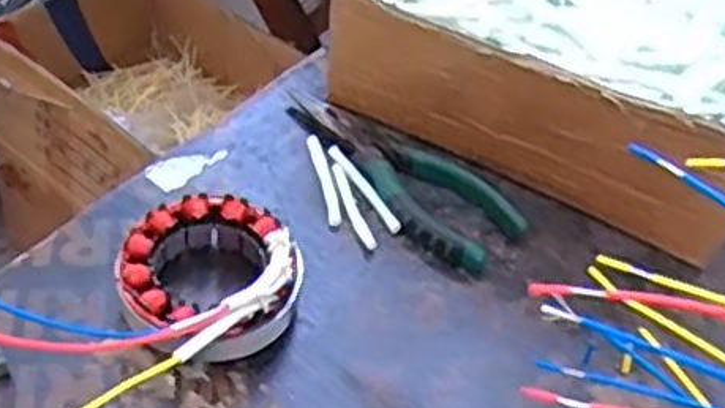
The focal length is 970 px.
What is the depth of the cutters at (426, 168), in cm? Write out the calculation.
Endpoints: (305, 97), (509, 239)
Real span: about 13.7 cm
Span in pixels = sqrt((509 - 305)^2 + (239 - 97)^2) = 249 px
Distance from the camera = focal length * real span / span in pixels = 970 * 13.7 / 249 = 53.4 cm
